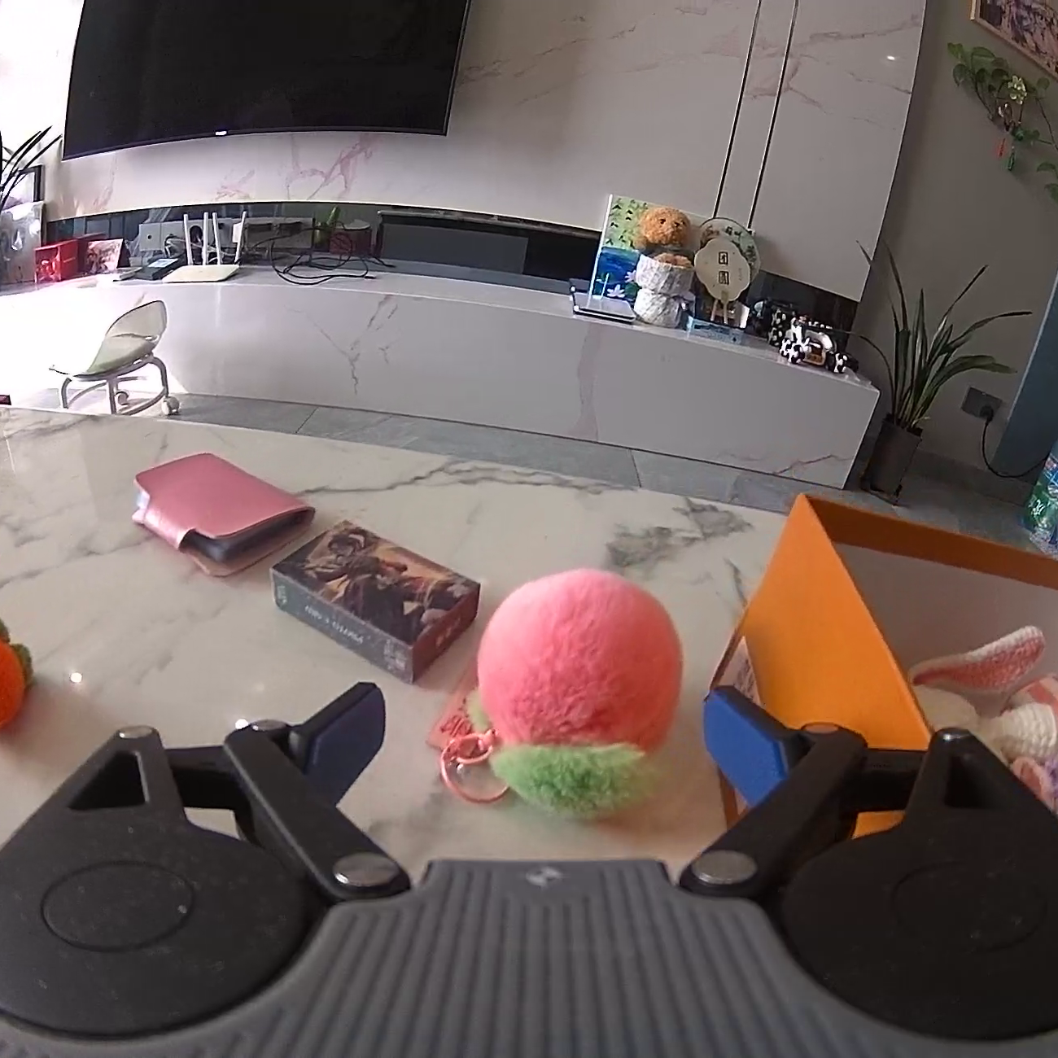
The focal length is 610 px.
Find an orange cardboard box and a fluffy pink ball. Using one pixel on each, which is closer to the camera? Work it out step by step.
Orange cardboard box: at (858, 596), depth ≈ 16.0 cm
Fluffy pink ball: at (578, 662), depth ≈ 19.1 cm
Comparison: 16.0 < 19.1
Closer to the camera: orange cardboard box
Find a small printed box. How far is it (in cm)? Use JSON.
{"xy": [383, 601], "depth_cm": 26.1}
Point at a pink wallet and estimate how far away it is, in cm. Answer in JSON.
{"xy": [202, 504], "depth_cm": 29.6}
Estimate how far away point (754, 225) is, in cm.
136.4
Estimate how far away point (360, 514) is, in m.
0.354
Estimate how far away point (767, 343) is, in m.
1.461
